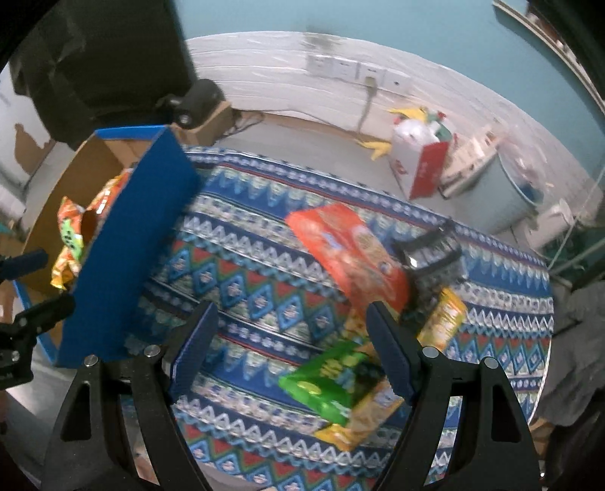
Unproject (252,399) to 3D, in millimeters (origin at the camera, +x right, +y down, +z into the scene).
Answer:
(-45, 171, 213)

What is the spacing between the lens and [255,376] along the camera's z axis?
22.5 cm

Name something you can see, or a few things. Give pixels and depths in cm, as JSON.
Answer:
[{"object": "orange-red bag", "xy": [351, 249], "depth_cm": 22.0}, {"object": "desk", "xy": [264, 272], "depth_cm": 26.9}, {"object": "yellow packet", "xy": [362, 419], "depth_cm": 17.9}, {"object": "green packet", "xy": [324, 385], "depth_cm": 18.3}, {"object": "small dark packet", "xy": [431, 257], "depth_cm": 23.5}]

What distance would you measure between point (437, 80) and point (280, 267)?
721 mm

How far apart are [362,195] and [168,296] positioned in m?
0.27

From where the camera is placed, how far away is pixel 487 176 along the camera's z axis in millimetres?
541

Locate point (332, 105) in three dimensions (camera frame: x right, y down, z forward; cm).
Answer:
(14.5, -51.0, 73.8)

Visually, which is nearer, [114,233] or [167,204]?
[114,233]

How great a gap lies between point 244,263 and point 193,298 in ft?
0.24

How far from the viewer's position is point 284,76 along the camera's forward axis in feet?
2.24

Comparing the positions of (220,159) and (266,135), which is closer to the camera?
(220,159)

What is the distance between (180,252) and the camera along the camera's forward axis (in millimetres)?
260

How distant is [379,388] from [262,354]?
0.433 feet

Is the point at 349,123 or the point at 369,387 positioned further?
the point at 349,123

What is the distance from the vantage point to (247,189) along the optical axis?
0.30 metres

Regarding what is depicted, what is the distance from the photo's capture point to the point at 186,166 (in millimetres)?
277

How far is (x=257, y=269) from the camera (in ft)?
0.88

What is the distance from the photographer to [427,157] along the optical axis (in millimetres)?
532
